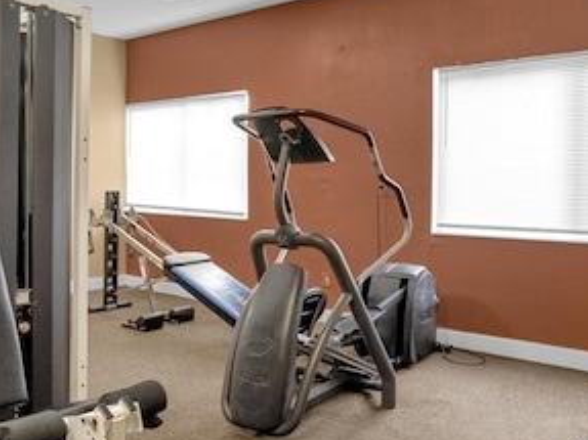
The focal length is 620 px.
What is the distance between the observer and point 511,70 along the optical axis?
423cm

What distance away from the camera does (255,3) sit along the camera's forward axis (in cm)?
516

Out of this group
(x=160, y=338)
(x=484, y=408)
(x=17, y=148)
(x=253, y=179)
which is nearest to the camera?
(x=17, y=148)

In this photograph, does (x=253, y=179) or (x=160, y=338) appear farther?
(x=253, y=179)

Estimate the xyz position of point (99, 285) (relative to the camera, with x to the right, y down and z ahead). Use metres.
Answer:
(-2.03, 0.67, 6.24)

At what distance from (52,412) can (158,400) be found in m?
0.30

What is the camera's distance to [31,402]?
216 centimetres

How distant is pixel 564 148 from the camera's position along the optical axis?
4091mm

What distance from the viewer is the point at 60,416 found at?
1.44 metres

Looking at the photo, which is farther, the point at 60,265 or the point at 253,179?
the point at 253,179

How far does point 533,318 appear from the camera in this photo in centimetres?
417

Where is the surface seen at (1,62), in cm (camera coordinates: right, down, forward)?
(-103, -55, 203)

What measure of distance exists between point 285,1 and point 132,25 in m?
1.67

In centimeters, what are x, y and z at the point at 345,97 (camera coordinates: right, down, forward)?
(38, -97, 487)

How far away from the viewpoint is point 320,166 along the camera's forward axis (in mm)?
5049

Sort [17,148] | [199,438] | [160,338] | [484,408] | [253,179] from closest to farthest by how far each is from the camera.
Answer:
1. [17,148]
2. [199,438]
3. [484,408]
4. [160,338]
5. [253,179]

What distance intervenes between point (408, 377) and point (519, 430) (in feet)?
2.67

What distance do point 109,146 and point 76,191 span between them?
4.32m

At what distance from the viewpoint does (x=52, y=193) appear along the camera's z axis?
2.15 meters

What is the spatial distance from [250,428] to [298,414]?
0.75 ft

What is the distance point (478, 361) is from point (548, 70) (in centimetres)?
191

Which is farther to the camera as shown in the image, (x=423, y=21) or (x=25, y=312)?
(x=423, y=21)

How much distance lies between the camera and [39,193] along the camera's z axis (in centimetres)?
212
